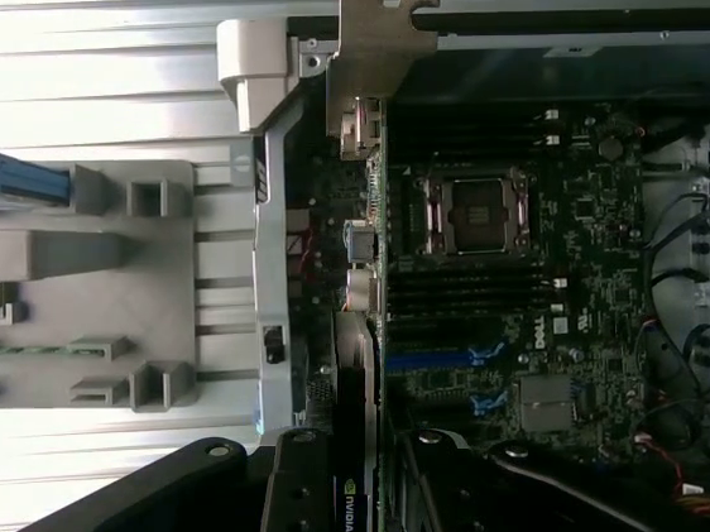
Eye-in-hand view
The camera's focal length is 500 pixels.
In this image, the depth of the processor socket is roughly 0.407 m.
Between the grey parts tray and the silver bracket at (379,39), the one lying at greater depth is the grey parts tray.
To grasp the processor socket, the gripper must open about 0.084 m.
